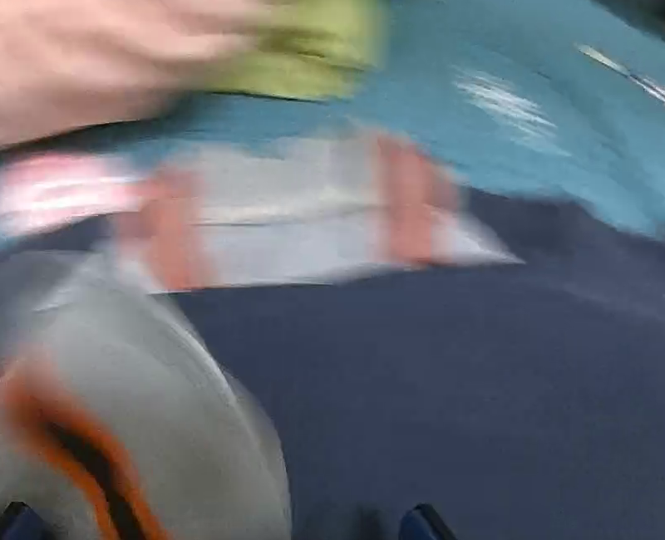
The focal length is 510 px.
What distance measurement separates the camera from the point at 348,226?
0.209 metres

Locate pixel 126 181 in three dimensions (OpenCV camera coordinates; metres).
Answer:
(-0.091, -0.043, 0.219)

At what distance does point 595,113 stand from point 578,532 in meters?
0.300

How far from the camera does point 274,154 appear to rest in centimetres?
23.9

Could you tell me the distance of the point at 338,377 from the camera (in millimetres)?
166

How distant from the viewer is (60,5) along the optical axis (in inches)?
6.89

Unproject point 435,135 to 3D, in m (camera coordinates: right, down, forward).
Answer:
(0.057, -0.074, 0.271)

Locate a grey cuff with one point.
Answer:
(133, 470)

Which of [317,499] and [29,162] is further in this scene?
[29,162]

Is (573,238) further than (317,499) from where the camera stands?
Yes

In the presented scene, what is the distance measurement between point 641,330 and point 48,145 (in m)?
0.300

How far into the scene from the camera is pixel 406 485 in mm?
144

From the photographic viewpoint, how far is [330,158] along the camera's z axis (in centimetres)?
23.7

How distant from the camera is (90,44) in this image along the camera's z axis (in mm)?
185

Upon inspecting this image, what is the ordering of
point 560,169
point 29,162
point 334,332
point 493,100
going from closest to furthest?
point 334,332 → point 29,162 → point 560,169 → point 493,100

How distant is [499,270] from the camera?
20.8cm

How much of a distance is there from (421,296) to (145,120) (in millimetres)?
169

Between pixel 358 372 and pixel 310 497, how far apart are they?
0.151 feet
